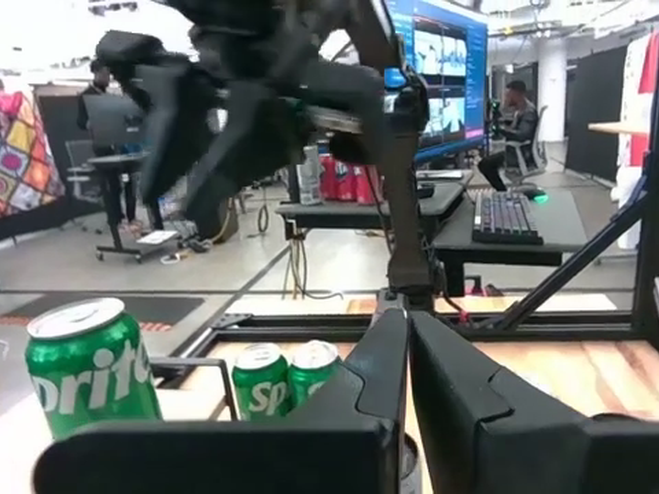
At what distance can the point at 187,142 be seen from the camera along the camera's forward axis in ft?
0.92

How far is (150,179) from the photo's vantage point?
0.26m

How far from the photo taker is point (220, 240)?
4565mm

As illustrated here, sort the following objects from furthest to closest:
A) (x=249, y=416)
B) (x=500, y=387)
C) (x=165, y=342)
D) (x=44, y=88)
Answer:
(x=44, y=88) > (x=165, y=342) > (x=249, y=416) > (x=500, y=387)

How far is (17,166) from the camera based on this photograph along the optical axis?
4958 mm

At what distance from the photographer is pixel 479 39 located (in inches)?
53.64

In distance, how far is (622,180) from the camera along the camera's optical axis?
10.777 feet

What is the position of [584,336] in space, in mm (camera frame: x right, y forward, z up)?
(410, 679, -145)

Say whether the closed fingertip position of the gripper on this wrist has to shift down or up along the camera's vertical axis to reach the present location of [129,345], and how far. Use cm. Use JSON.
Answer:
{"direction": "down", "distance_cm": 4.6}

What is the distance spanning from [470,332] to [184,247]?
13.317 feet

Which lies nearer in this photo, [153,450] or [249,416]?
[153,450]

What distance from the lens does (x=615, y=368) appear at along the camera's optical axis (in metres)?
0.60

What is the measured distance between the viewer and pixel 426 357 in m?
0.08

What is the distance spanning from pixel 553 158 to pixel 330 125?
560.8cm

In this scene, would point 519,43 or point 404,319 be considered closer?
point 404,319

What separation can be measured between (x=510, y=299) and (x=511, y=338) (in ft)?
0.49

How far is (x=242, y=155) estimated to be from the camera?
24.9cm

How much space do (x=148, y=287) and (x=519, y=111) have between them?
3.77m

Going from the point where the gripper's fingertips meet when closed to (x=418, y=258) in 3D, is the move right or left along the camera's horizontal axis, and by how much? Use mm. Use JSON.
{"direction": "right", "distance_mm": 116}

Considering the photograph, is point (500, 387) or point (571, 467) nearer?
point (571, 467)

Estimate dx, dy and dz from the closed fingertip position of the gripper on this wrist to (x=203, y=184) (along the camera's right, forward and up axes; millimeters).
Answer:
(-86, 136, 53)

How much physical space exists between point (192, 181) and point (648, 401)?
60.5 cm

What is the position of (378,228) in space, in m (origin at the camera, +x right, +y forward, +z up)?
(0.125, 1.123, 0.047)

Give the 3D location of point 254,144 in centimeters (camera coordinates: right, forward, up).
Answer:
(-4.1, 25.0, 5.6)

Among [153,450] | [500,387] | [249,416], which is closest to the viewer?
[153,450]

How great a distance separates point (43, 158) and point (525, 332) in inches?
225.50

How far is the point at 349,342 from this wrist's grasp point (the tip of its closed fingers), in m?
0.67
